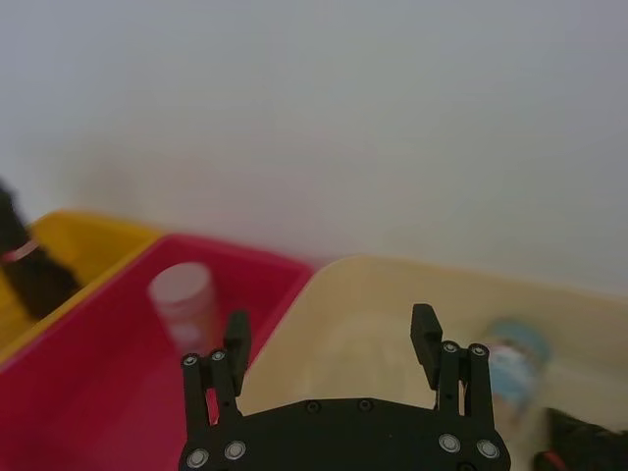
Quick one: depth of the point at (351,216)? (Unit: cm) 35 cm
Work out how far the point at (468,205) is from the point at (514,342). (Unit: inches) 5 in
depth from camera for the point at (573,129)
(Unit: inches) 9 in
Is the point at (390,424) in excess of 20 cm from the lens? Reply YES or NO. NO
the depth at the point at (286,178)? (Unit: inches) 14 in
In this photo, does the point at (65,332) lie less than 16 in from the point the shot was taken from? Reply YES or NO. YES
